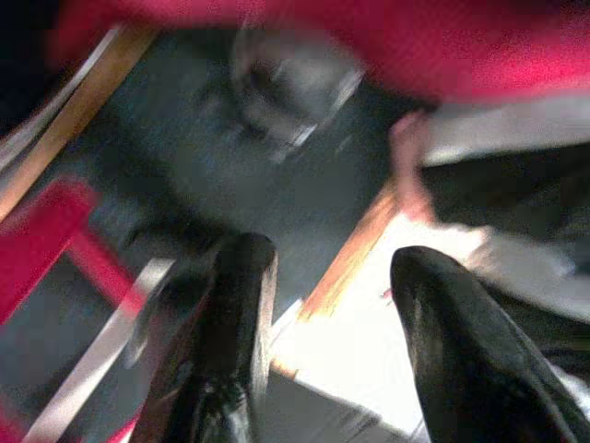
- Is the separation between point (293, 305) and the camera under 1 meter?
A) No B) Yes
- B
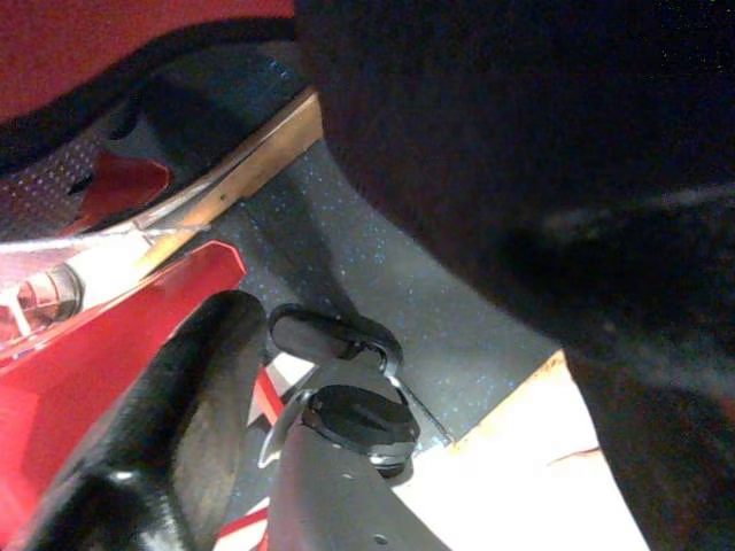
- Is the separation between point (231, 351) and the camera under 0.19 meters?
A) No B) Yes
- B
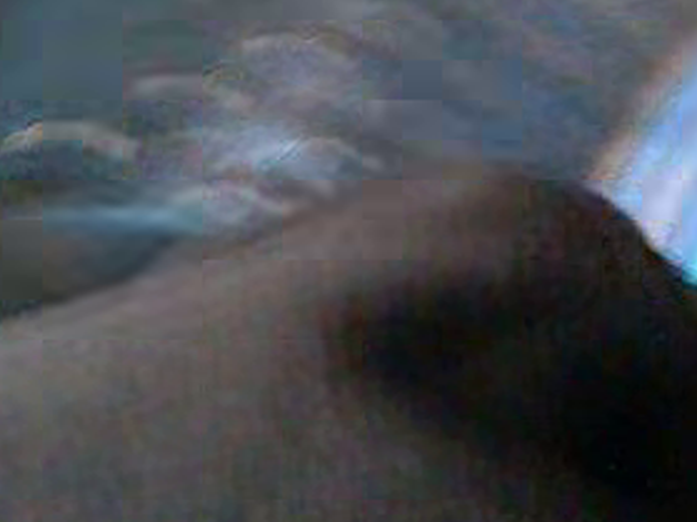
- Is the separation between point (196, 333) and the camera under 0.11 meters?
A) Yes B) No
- A
